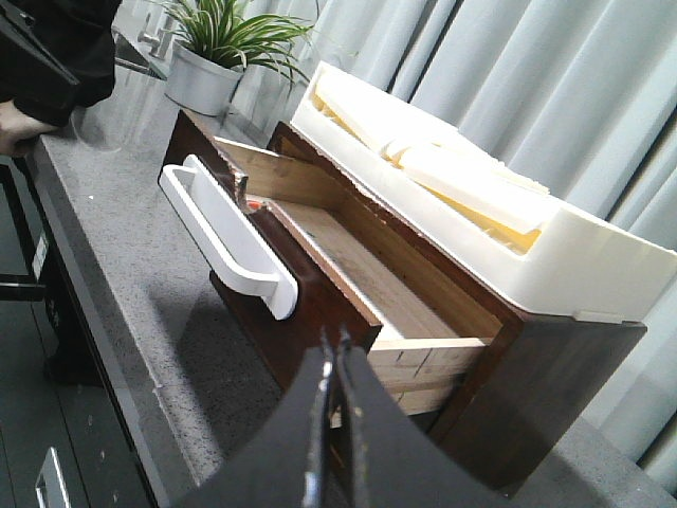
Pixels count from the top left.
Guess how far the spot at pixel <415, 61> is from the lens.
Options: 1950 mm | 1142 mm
1142 mm
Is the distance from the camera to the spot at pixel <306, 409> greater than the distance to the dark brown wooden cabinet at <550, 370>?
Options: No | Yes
No
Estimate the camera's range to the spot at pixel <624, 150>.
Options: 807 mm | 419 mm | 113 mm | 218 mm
807 mm
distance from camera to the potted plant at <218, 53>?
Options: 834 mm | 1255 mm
1255 mm
